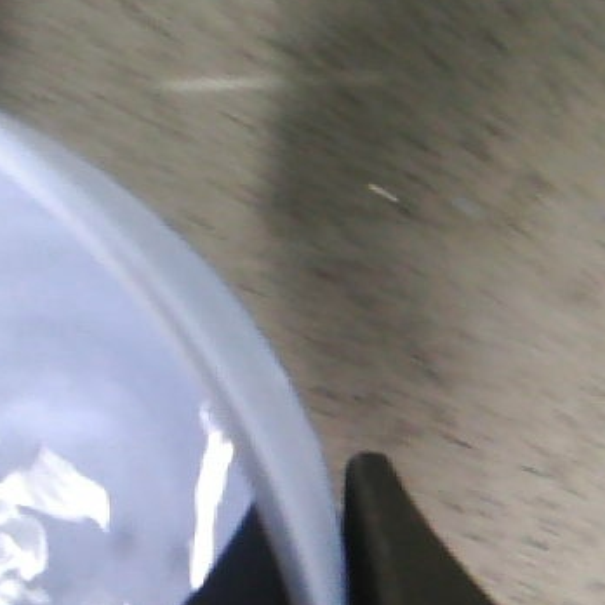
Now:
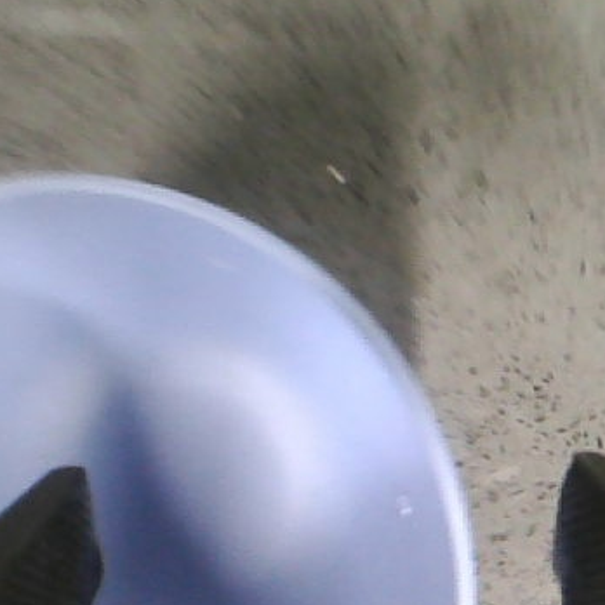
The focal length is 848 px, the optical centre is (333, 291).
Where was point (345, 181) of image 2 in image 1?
[393, 199]
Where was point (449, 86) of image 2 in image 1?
[494, 85]
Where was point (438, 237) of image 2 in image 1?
[498, 247]
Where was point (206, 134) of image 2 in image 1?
[249, 166]
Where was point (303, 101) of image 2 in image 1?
[343, 121]
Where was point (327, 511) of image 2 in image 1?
hidden
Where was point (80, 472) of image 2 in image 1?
on the gripper
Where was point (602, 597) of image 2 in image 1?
on the gripper
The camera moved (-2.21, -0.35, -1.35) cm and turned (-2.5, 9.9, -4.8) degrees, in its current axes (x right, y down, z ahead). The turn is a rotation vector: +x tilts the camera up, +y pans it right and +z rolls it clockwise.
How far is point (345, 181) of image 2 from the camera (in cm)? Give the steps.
In image 1: (393, 199)
Lens distortion: small
Corrected for the turn = (393, 199) rotated by (2.5, -9.9, 4.8) degrees = (255, 160)
Shift in x = 255 - 345 = -90 px
Pixels from centre = 255 - 333 = -78 px
Depth = (focal length * move right - pixels from centre * move ahead) / shift = (848 * (-2.21) - (-78) * (-1.35)) / (-90) = (-1874.08 - 105.3) / (-90) = -1979.38 / (-90) = 22.0 cm
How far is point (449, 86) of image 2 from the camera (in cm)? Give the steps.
In image 1: (494, 85)
Lens distortion: small
Corrected for the turn = (494, 85) rotated by (2.5, -9.9, 4.8) degrees = (365, 58)
Shift in x = 365 - 449 = -84 px
Pixels from centre = 365 - 333 = 32 px
Depth = (focal length * move right - pixels from centre * move ahead) / shift = (848 * (-2.21) - 32 * (-1.35)) / (-84) = (-1874.08 - (-43.2)) / (-84) = -1830.88 / (-84) = 21.8 cm
